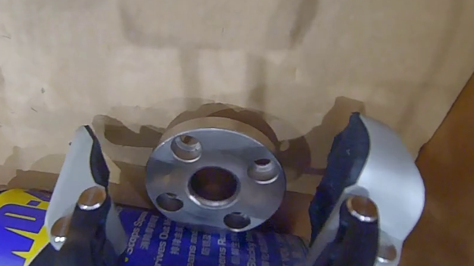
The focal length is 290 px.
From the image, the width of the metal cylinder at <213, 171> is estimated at 54 mm.
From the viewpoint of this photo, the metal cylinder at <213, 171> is 116 mm away.
